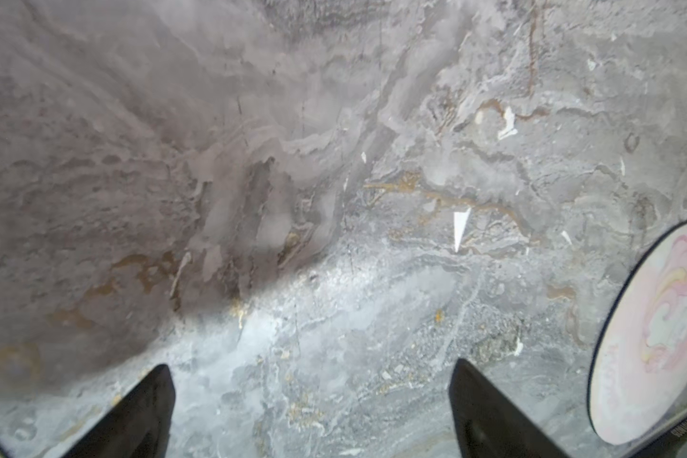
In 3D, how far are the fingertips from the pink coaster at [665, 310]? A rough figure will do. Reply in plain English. The straight-line distance between the gripper tips and the pink coaster at [665, 310] is 12 in.
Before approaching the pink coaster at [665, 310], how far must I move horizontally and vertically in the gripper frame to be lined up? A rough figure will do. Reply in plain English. The alignment correction needed for the pink coaster at [665, 310] in the end effector's frame is 10 in right and 4 in down.
